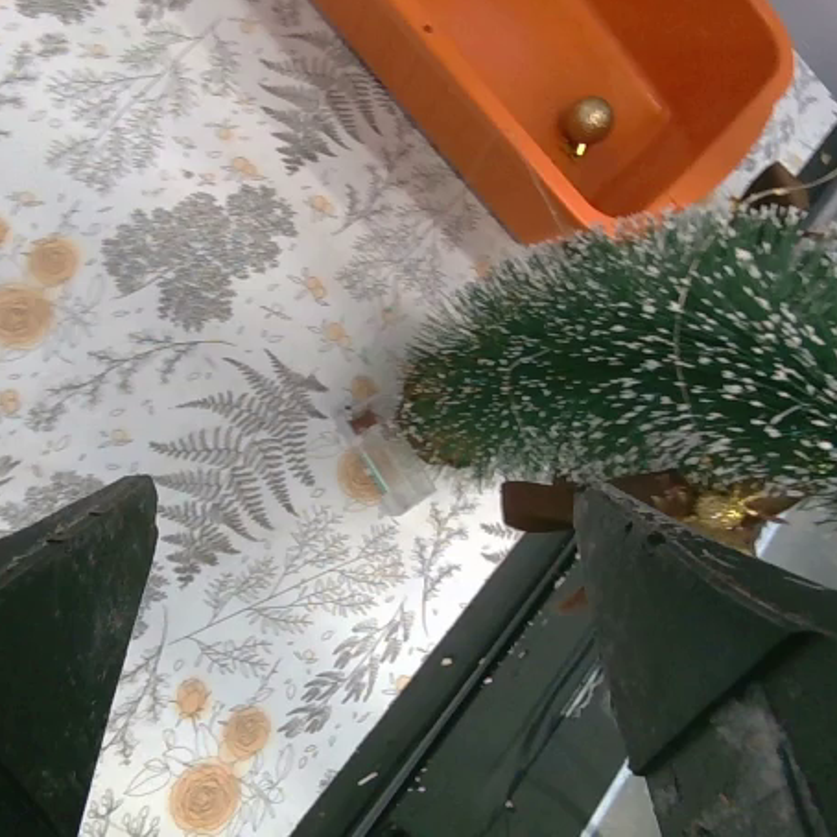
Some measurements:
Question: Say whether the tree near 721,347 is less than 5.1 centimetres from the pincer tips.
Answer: No

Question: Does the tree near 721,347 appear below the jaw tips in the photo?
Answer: No

